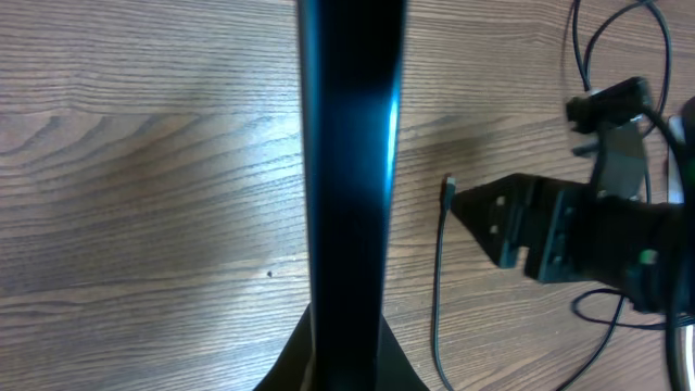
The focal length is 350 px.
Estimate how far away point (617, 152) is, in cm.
22.0
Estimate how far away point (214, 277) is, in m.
0.29
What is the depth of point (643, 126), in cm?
45.5
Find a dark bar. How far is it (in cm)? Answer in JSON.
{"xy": [351, 30], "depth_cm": 4.1}
